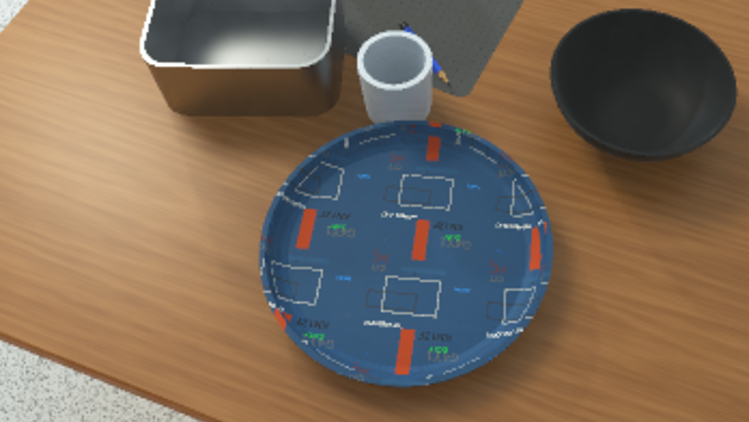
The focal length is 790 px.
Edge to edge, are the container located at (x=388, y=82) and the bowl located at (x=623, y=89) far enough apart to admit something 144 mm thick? no
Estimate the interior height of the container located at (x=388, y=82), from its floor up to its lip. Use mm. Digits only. 58
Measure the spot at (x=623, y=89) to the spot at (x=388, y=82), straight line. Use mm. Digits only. 206
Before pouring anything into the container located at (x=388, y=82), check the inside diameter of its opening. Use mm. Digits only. 51
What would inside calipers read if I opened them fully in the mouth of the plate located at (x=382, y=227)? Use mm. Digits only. 211
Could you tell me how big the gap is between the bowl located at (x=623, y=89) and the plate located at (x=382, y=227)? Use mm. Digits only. 51
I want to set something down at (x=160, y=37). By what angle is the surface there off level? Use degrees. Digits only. 90
